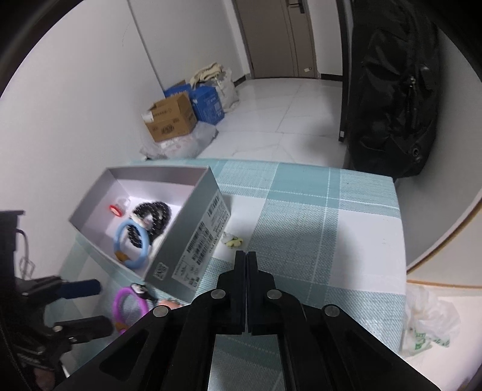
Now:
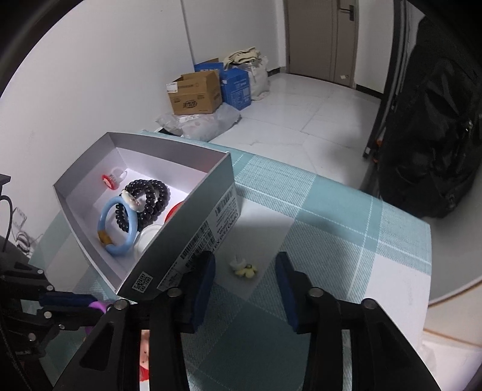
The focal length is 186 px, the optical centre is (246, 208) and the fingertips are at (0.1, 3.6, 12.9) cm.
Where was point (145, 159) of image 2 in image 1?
[144, 185]
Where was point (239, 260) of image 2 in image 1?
[227, 235]
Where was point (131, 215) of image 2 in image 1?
[142, 232]
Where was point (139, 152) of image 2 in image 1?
[138, 180]
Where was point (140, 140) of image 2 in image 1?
[136, 170]
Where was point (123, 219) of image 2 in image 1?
[136, 238]
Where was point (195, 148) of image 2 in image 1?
[180, 168]
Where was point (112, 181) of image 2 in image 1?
[119, 209]
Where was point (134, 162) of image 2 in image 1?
[134, 190]
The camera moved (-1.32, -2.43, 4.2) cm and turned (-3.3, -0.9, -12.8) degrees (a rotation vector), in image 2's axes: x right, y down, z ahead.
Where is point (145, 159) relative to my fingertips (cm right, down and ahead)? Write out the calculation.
Match in image 1: (144, 185)
Lens distortion: too large to triangulate
Estimated depth ≈ 16.5 cm
Right of the camera ≈ -10.2 cm
Down from the camera ≈ -5.1 cm
From the fingertips = (right, down, depth) − fingertips = (-10.2, -5.1, 16.5) − (0.1, 3.6, 12.9) = (-10.3, -8.7, 3.6) cm
Between the fingers? no
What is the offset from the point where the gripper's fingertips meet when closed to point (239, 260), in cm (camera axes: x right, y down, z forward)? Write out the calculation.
Match in image 1: (227, 235)
Lens distortion: small
Without the rotation = (227, 235) rotated by (3.3, 0.9, 12.8) degrees = (226, 220)
Disparity in y = 220 − 260 = -40 px
Pixels from centre = 220 − 208 = 12 px
Depth = (focal length × move down − pixels from centre × move ahead) ÷ disparity = (186 × (-2.43) − 12 × 4.2) ÷ (-40) = (-451.98 − 50.4) ÷ (-40) = -502.38 ÷ (-40) = 12.6 cm
Right of the camera = (x − centre x) × depth ÷ focal length = (239 − 246) × 12.6 ÷ 186 = -0.5 cm
Down from the camera = (y − centre y) × depth ÷ focal length = (260 − 208) × 12.6 ÷ 186 = 3.5 cm
From the fingertips = (right, down, depth) − fingertips = (-0.5, 3.5, 12.6) − (0.1, 3.6, 12.9) = (-0.6, -0.1, -0.3) cm
Between the fingers? yes
